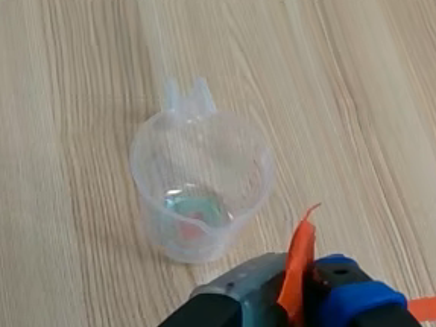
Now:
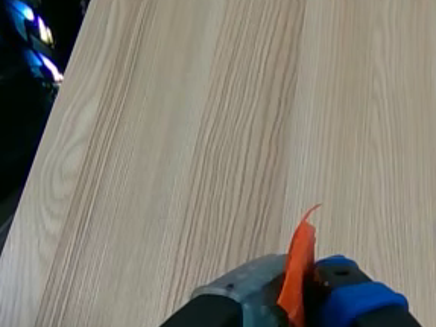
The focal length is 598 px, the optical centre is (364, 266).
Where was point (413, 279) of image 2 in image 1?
[271, 36]
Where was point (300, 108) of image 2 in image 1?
out of view
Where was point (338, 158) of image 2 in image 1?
out of view
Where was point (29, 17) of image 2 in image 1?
out of view
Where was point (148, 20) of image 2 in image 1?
out of view
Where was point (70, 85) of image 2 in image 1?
out of view
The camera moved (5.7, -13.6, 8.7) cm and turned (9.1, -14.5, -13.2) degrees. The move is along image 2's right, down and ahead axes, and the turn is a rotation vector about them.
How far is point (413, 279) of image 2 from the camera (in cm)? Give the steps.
Same point in image 1: (271, 36)
Lens distortion: small
With the camera's turn undone = (271, 36) rotated by (-9.1, 14.5, 13.2) degrees = (465, 141)
Shift in y = 141 - 279 = -138 px
Pixels from centre = 141 - 266 = -125 px
Depth = (focal length · move down - pixels from centre · move ahead) / shift = (598 · (-13.6) - (-125) · 8.7) / (-138) = (-8132.8 - (-1087.5)) / (-138) = -7045.3 / (-138) = 51.1 cm
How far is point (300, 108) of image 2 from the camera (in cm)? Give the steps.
Same point in image 1: out of view, so can't triangulate
Estimated depth ≈ 56.7 cm
